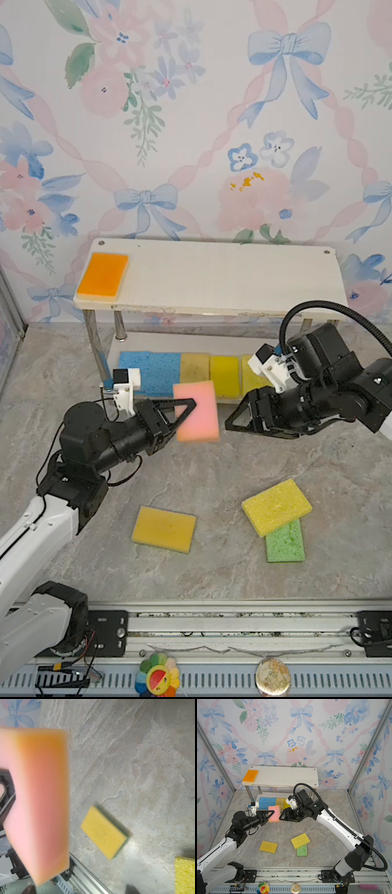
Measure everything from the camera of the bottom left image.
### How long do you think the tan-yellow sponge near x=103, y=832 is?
11.4 centimeters

